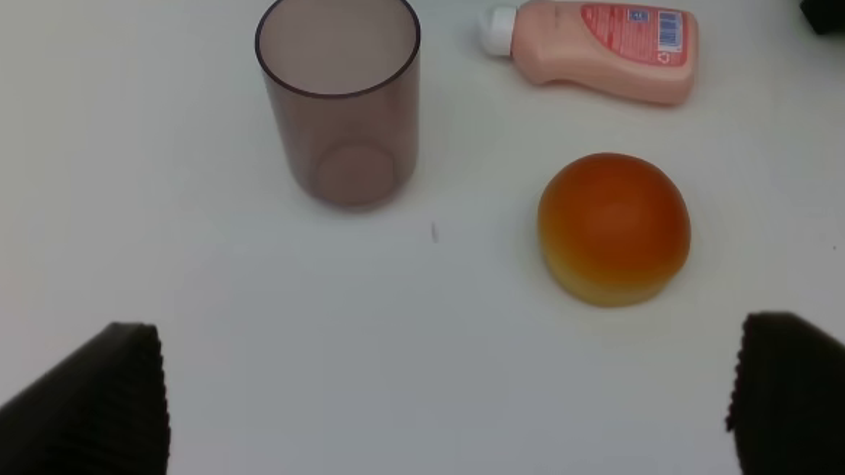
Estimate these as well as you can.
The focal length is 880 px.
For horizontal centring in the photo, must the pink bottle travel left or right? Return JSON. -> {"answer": "left"}
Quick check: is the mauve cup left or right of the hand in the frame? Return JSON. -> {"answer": "left"}
